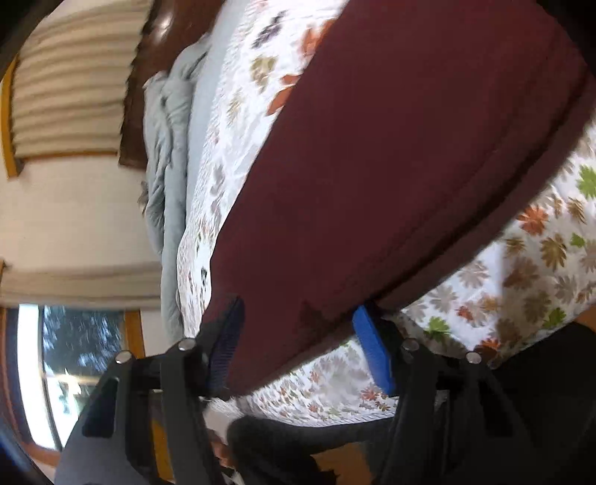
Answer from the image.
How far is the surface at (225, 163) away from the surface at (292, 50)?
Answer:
around 26.3 centimeters
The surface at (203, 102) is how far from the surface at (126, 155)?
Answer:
around 141.8 centimeters
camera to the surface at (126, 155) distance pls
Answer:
around 151.9 centimeters
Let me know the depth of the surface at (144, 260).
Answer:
around 165.2 centimeters
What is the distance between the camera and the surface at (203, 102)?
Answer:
around 76.6 centimeters
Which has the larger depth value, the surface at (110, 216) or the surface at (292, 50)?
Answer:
the surface at (110, 216)
